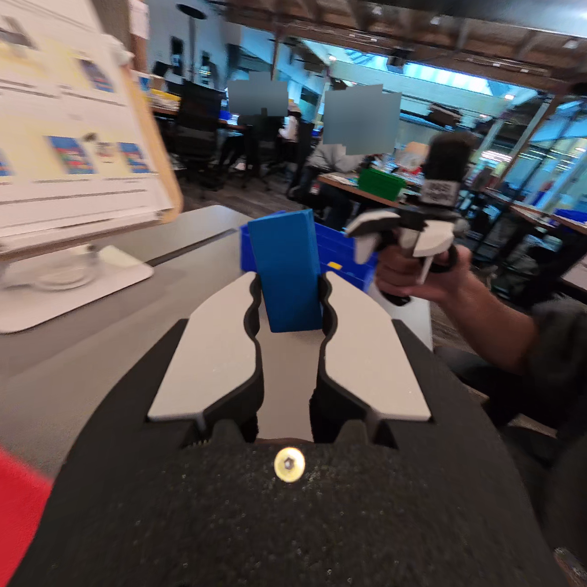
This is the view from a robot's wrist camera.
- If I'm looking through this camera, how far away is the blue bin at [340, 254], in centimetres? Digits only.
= 65.8
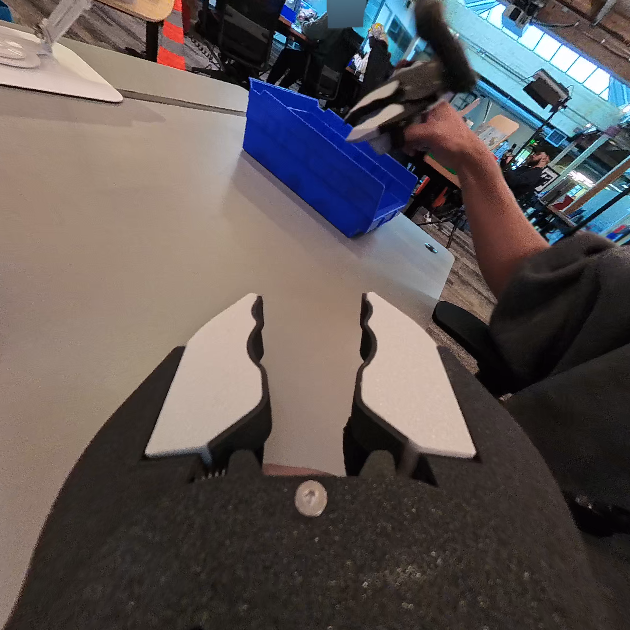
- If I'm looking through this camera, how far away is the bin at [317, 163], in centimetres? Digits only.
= 42.0
